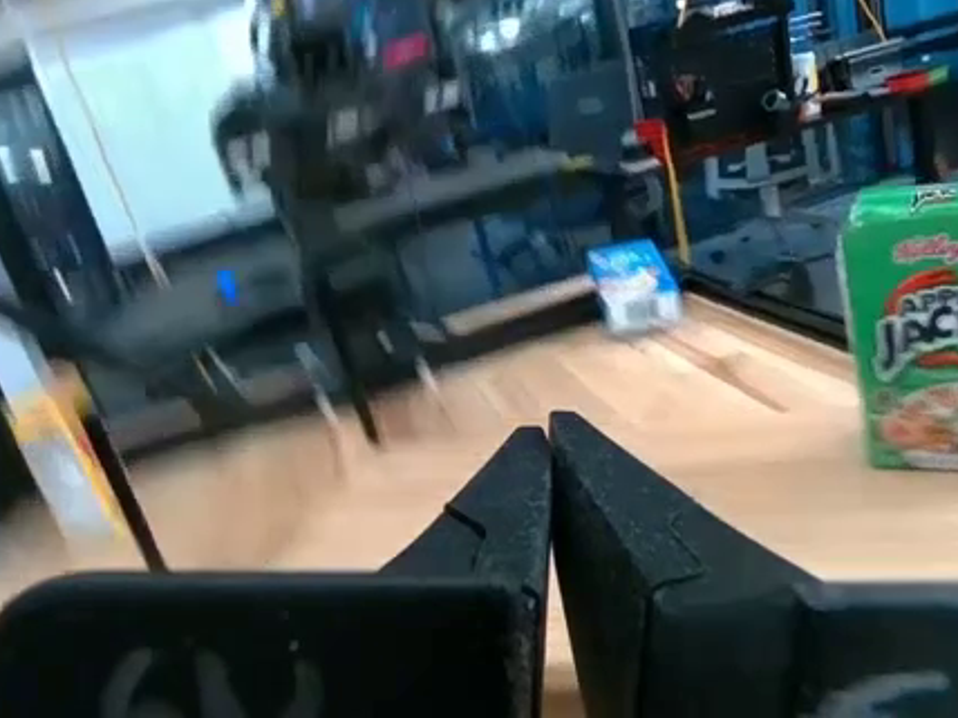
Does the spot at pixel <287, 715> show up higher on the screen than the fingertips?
No.
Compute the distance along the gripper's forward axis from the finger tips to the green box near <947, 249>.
20.0 cm.
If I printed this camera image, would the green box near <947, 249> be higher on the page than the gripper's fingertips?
Yes.
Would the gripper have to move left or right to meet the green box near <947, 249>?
Right.
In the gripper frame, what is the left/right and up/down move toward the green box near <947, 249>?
18.4 cm right; 2.3 cm down.
